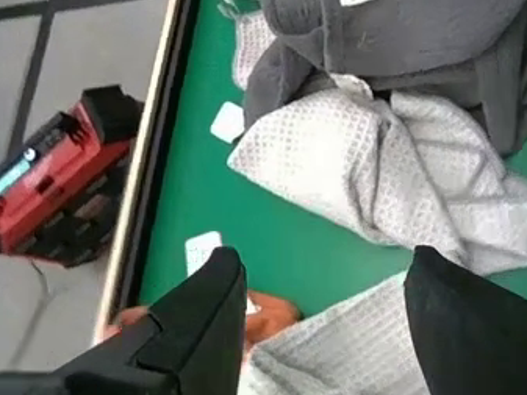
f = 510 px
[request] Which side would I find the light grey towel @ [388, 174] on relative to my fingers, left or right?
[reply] right
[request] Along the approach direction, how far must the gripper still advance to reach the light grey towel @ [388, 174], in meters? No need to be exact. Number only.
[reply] 0.27
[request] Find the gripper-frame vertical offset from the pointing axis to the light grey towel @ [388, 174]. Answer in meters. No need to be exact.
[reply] 0.07 down
